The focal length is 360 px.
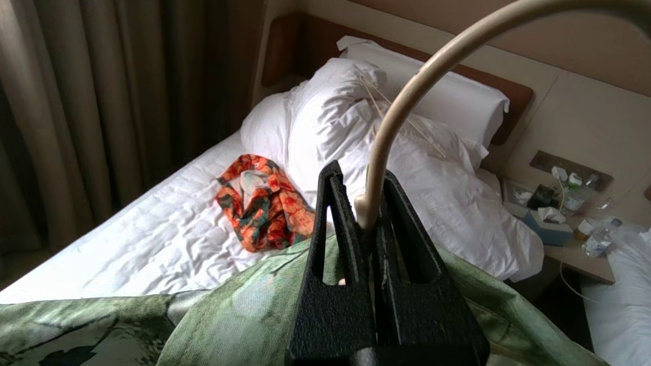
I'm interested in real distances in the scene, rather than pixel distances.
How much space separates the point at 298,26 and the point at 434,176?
40.04 inches

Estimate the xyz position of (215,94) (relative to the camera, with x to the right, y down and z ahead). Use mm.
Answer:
(-675, -542, 2185)

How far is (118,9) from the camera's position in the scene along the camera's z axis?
1.565 m

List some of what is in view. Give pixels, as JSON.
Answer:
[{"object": "hanger", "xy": [419, 75]}]

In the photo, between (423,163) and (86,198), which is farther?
(86,198)

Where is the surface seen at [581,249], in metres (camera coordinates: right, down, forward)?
(1.111, 0.288, 1.506)

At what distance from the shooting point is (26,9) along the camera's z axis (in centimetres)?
130.9

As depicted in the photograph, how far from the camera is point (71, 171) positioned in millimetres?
1580

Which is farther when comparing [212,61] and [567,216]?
[212,61]

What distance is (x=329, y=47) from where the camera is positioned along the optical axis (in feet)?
5.486

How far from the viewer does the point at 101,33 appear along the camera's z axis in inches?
59.29

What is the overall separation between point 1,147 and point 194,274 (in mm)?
1218

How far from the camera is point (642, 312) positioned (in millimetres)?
1204

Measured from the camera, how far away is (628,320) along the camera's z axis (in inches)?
48.02

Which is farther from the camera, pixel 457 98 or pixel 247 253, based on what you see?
pixel 457 98

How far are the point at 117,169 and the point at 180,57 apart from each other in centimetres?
65.8

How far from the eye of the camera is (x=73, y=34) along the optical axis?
56.25 inches

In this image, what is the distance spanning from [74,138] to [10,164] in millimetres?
289
